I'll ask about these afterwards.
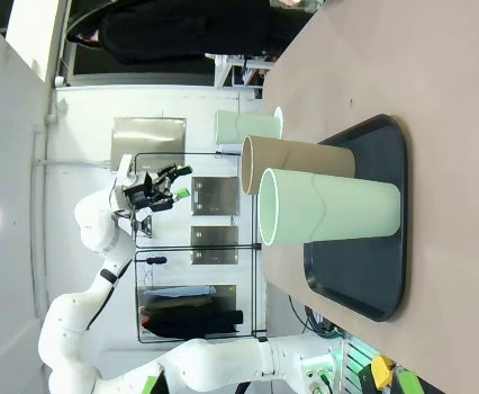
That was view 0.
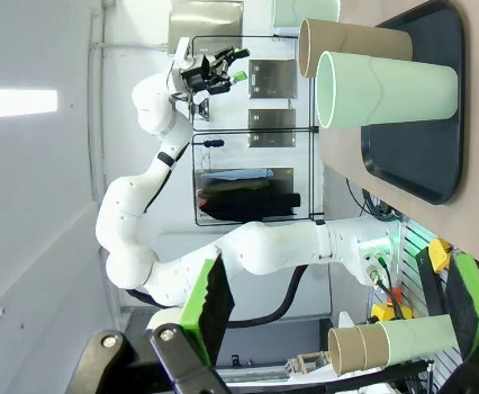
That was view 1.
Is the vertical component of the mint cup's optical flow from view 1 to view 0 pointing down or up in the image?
Down.
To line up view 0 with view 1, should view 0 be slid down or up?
Up.
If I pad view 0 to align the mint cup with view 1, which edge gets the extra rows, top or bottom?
Bottom.
